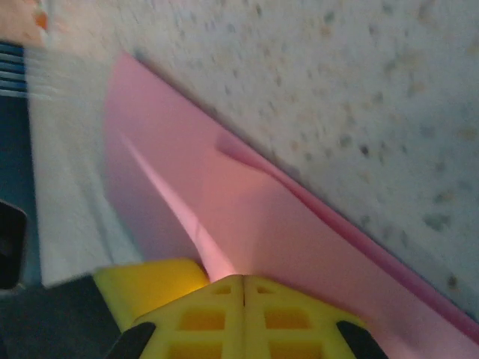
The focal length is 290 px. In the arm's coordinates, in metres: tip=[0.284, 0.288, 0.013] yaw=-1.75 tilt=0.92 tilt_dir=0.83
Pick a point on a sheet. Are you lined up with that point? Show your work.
Sheet: at (284, 224)
Where the gripper would land if it went straight down: (258, 286)
Gap right in the image ≈ 0.012 m
Gap up in the image ≈ 0.023 m
Image right, in the arm's axes = (cos(yaw), sin(yaw)) = (cos(-1.75), sin(-1.75)) = (-0.178, -0.984)
Image up, in the arm's axes = (-sin(yaw), cos(yaw)) = (0.984, -0.178)
Move = gap right * image right + gap up * image up = 0.012 * (-0.178, -0.984) + 0.023 * (0.984, -0.178) = (0.020, -0.016) m
Target = tip + move = (0.284, 0.288) + (0.020, -0.016) = (0.304, 0.272) m
Length of the move = sqrt(0.020^2 + (-0.016)^2) = 0.026 m
Lined up (within 0.02 m)? 0.026 >= 0.02, so no
